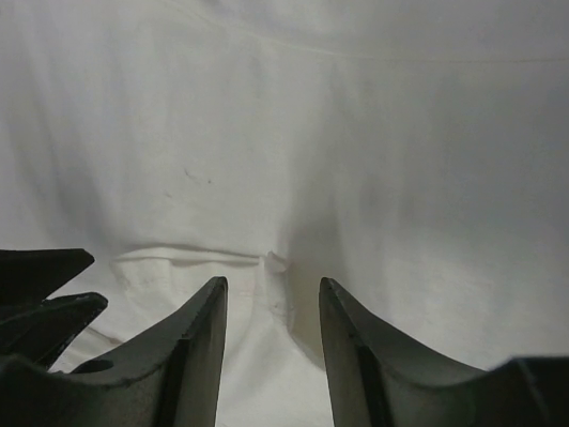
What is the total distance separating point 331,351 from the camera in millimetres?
118

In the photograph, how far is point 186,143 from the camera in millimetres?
210

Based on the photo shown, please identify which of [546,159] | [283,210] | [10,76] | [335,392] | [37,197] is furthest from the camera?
[37,197]

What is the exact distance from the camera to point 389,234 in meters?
0.17

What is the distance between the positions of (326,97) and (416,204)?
0.05m

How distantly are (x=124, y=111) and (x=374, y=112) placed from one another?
5.50 inches

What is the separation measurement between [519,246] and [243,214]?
119 millimetres

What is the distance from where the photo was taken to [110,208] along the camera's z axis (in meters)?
0.27

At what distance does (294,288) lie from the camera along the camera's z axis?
8.14 inches

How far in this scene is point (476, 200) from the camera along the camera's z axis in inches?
5.79

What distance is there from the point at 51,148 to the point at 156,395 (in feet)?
0.86

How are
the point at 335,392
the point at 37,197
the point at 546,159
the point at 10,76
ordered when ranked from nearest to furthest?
the point at 335,392, the point at 546,159, the point at 10,76, the point at 37,197

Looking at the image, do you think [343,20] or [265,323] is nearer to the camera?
[343,20]

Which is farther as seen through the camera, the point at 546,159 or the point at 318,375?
the point at 318,375

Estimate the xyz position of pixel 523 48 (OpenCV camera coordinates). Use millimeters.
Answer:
(70, -48, 125)

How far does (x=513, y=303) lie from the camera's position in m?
0.15

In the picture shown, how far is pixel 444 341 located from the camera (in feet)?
0.57

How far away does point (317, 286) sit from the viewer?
19.9 cm

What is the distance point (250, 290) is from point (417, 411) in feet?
0.59

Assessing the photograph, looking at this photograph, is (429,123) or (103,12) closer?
(429,123)

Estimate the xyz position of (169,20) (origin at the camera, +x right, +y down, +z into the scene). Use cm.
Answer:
(-5.1, -8.6, 18.9)

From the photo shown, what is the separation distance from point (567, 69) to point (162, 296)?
0.24 m

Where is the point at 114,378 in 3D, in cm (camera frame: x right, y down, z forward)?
(-2.5, 2.4, 6.0)
